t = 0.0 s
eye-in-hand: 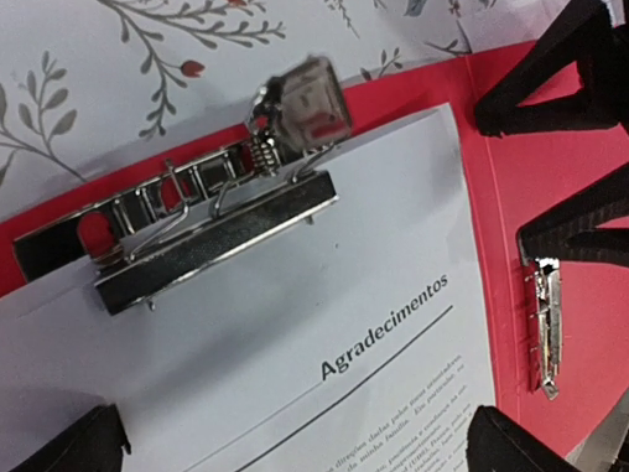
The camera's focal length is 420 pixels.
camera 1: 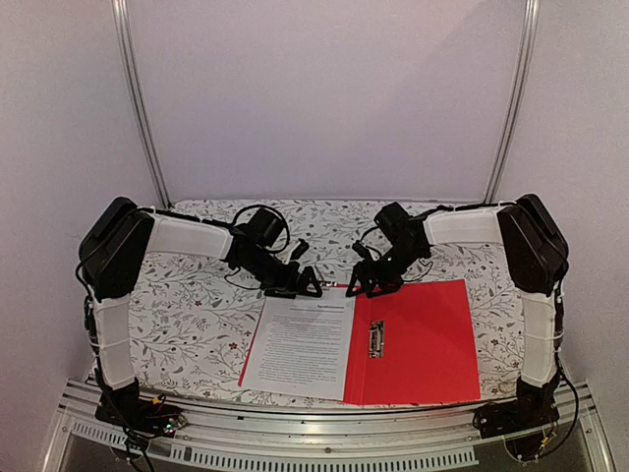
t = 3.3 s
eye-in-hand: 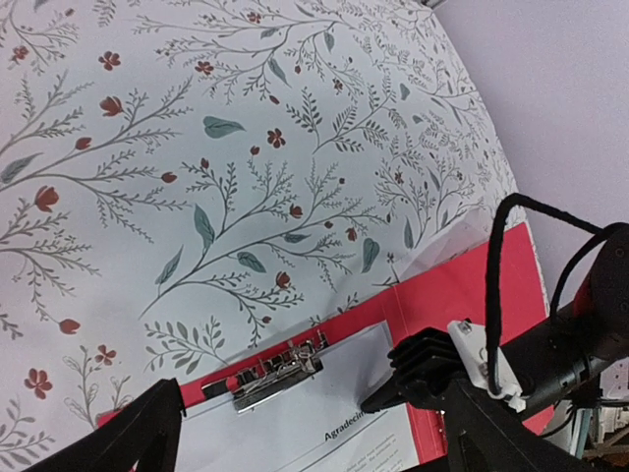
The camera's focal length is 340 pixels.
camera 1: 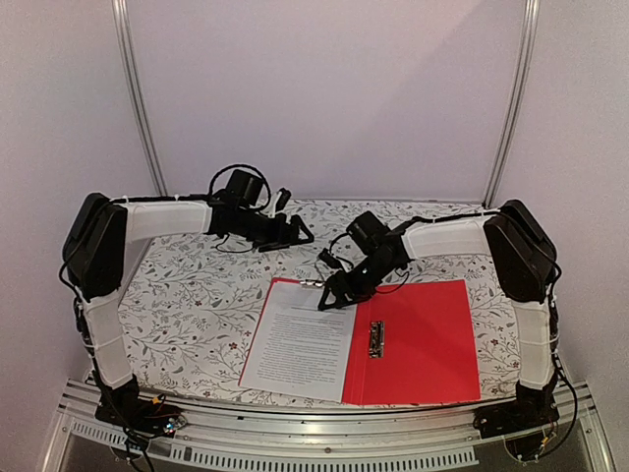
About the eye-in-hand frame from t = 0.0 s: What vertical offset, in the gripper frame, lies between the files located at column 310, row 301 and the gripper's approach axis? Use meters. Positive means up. 0.012
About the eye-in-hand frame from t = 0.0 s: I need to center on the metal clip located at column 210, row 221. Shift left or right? left
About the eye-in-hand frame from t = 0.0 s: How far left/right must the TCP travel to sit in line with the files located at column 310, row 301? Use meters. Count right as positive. 0.004
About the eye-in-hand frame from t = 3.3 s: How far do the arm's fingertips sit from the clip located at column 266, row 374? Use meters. 0.122
